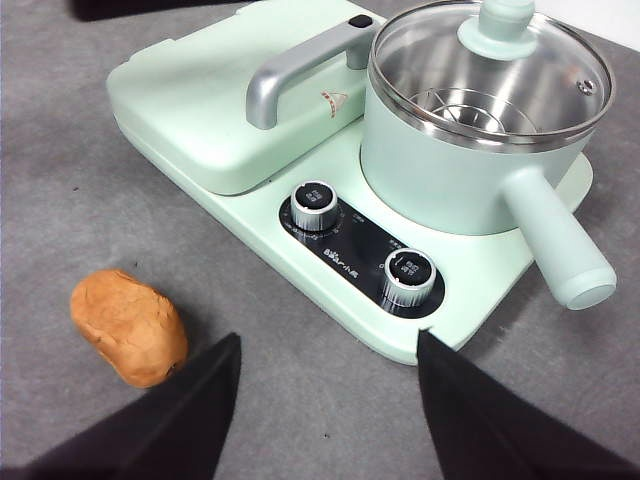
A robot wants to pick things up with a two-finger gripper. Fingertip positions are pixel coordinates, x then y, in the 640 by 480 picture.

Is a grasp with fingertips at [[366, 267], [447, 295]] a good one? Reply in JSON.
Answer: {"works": true}

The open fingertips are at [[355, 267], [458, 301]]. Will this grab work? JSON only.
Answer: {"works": true}

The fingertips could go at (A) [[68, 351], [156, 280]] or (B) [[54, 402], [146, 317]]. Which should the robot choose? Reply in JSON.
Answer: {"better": "A", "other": "finger_hits_object"}

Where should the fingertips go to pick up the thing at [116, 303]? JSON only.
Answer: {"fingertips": [[89, 372], [179, 296]]}

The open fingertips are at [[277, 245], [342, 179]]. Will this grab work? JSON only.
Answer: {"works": false, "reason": "blocked"}

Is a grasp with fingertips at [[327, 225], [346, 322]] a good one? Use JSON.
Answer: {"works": false, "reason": "finger_hits_object"}

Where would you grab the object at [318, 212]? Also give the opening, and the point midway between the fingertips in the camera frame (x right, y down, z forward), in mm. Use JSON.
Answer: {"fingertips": [[298, 175], [311, 255]], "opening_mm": 76, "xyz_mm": [-17, -18, 323]}

